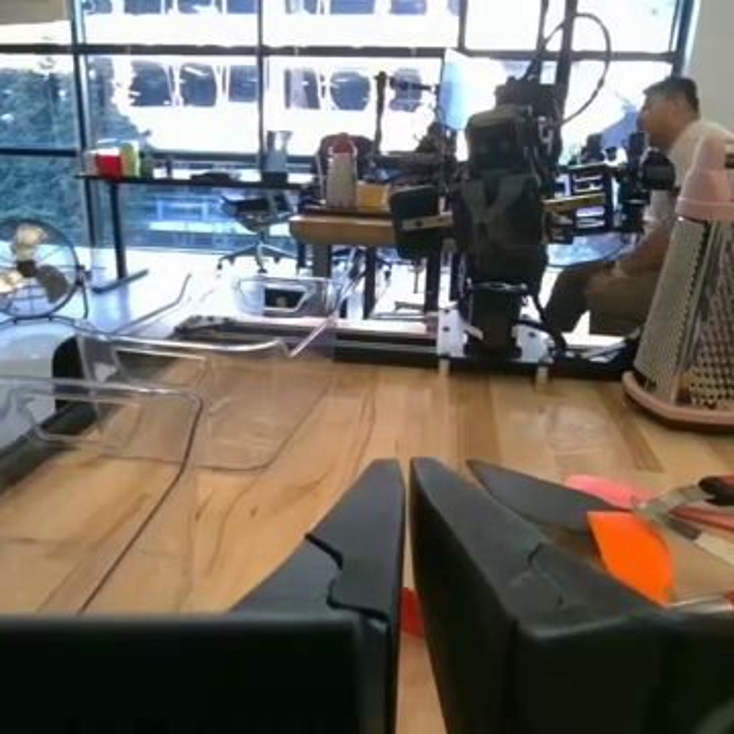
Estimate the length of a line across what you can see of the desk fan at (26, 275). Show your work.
True size ≈ 62.8 cm
Edges: (19, 218), (33, 319)
Size in the image = √((33 − 19)² + (319 − 218)²) = 102 px
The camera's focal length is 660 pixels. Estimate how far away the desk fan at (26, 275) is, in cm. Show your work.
Distance = focal length × true size / size in the image = 660 × 62.8 / 102 = 406.4 cm
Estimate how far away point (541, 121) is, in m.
0.606
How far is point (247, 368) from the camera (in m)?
0.744
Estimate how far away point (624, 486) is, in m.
0.508
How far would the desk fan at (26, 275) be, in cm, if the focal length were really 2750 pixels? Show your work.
Distance = focal length × true size / size in the image = 2750 × 62.8 / 102 = 1693.1 cm
